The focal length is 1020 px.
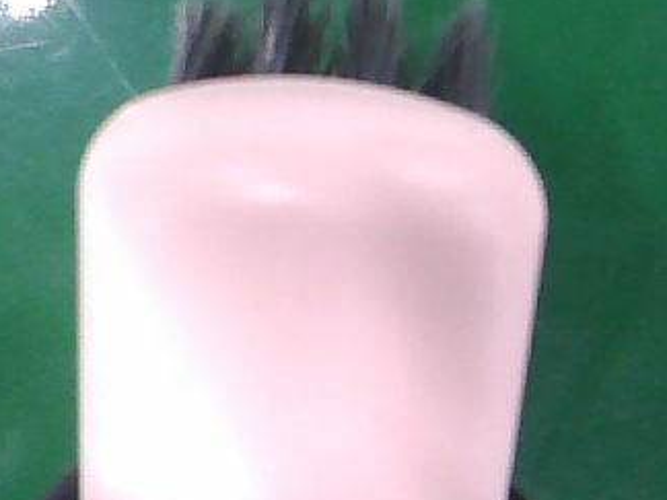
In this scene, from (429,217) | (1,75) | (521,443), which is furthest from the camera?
(521,443)

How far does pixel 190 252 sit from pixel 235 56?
7.8 centimetres

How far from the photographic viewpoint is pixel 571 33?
7.76 inches

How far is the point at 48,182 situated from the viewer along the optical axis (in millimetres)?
200

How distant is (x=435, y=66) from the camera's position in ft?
0.677

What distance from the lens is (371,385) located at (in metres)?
0.090

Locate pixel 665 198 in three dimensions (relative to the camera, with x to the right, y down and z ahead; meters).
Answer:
(0.065, -0.010, 0.206)

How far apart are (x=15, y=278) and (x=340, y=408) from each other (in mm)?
133

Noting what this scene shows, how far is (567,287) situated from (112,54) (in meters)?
0.102

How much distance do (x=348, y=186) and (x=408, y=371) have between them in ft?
0.057

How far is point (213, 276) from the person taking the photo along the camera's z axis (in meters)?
0.088

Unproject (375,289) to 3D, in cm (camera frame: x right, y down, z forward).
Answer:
(0.4, 0.3, 8.8)

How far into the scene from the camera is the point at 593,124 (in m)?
0.202

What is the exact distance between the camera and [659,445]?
0.723 feet

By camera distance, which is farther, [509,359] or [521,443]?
[521,443]

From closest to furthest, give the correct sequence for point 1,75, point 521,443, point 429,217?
point 429,217 < point 1,75 < point 521,443

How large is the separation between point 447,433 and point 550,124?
12.0 cm

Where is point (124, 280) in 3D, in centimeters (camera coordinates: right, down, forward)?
(-1.9, 0.3, 9.0)

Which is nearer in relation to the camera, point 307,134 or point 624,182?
point 307,134

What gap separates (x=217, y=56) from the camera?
0.147m

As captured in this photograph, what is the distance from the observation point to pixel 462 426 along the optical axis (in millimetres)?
94

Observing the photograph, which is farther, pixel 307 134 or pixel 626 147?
pixel 626 147

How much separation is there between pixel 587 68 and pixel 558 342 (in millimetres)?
56
